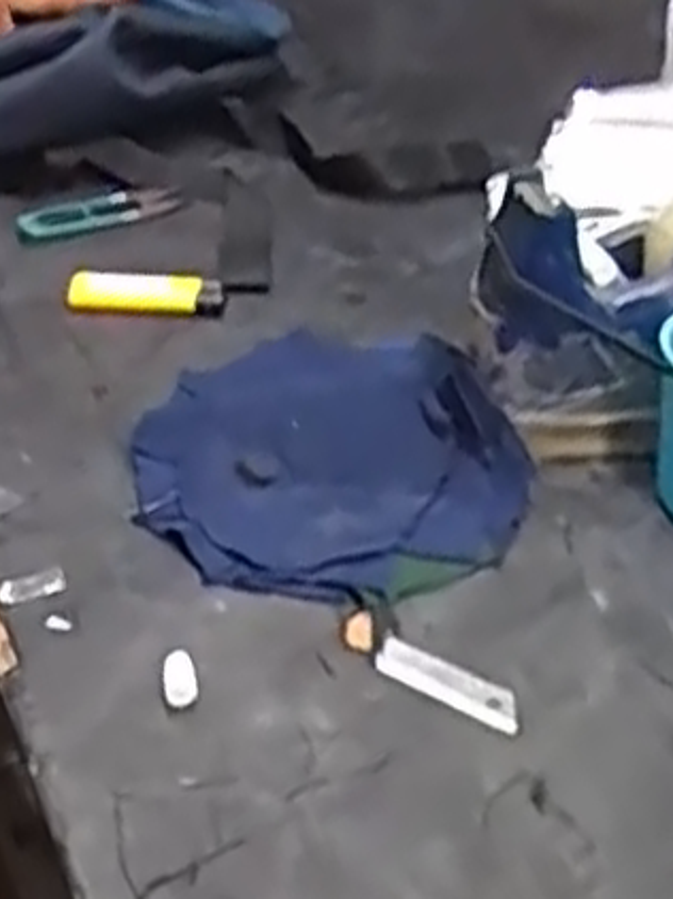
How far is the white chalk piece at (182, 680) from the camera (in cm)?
52.7
